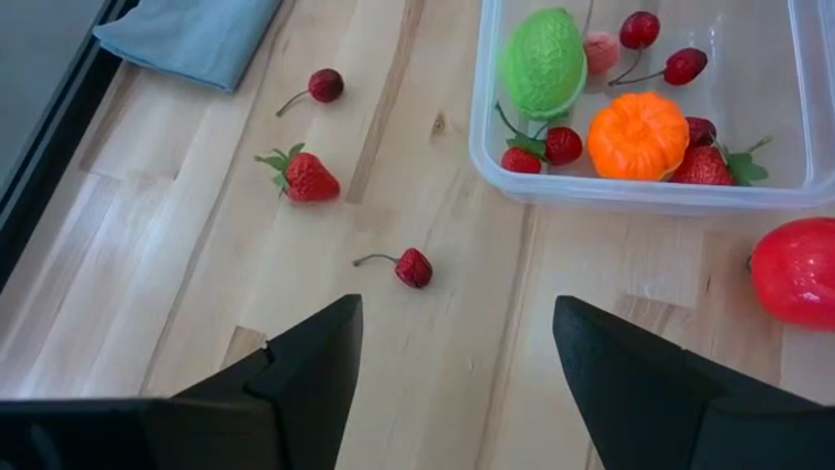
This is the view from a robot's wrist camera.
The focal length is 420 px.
- Which side of the green ball would you tap to send it away from the middle of the picture, left or right?
A) right
B) left
- B)
- If the image were rotated 180 degrees in its own plane, which side of the strawberry at column 305, row 182 would the green ball be on, left or right?
A) right
B) left
- B)
